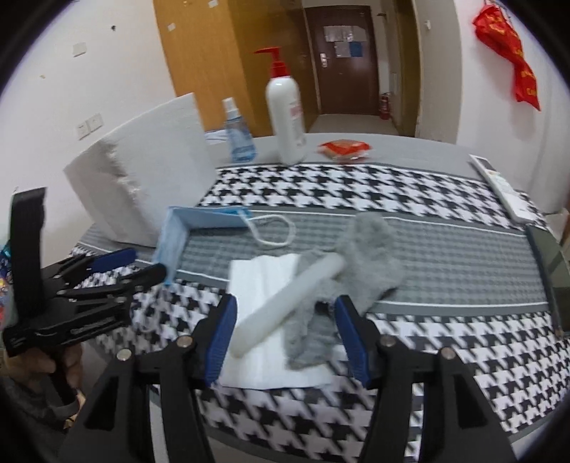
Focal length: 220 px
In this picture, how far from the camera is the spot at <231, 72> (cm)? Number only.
104

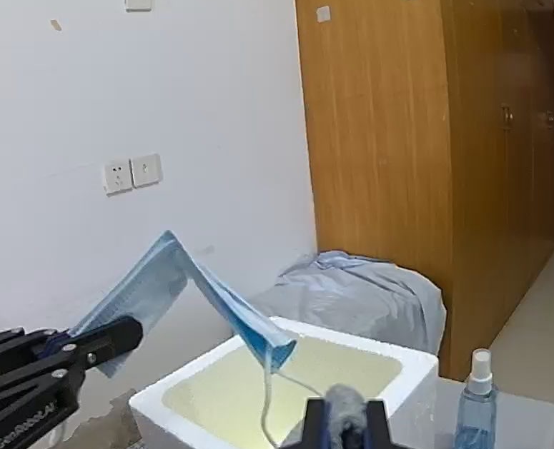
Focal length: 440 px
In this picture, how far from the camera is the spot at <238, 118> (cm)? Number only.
146

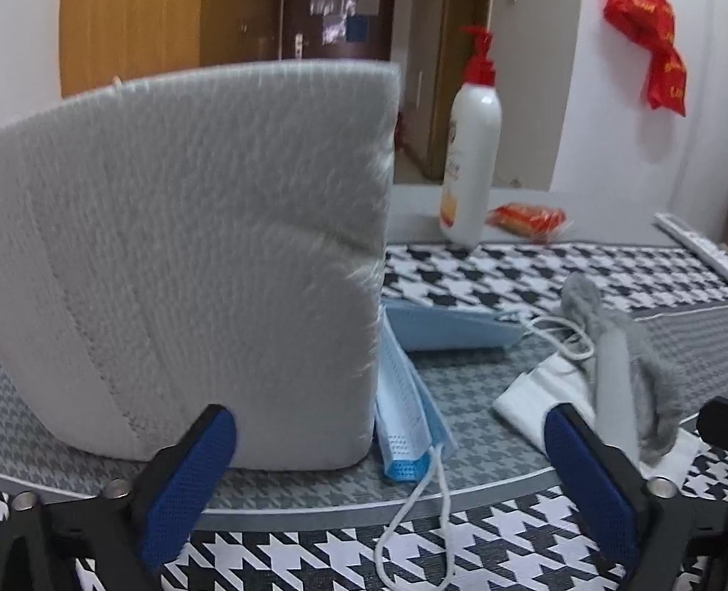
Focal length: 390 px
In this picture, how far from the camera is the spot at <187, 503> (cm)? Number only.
8

